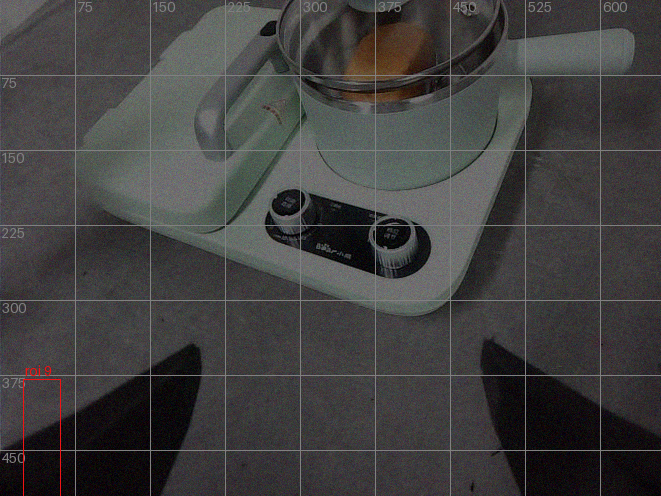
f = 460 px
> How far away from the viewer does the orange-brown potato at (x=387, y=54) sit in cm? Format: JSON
{"estimate_cm": 32.1}
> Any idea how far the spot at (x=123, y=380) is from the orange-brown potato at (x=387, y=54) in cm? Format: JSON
{"estimate_cm": 32.8}
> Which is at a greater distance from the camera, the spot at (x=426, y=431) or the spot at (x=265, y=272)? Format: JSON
{"estimate": "spot at (x=265, y=272)"}
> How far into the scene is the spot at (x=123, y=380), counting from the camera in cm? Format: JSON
{"estimate_cm": 38.5}
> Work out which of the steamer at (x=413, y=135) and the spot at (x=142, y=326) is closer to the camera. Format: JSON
{"estimate": "steamer at (x=413, y=135)"}
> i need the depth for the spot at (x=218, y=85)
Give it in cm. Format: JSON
{"estimate_cm": 36.6}
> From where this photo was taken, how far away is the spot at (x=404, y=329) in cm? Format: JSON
{"estimate_cm": 36.1}
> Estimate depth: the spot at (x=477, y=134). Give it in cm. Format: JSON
{"estimate_cm": 34.4}
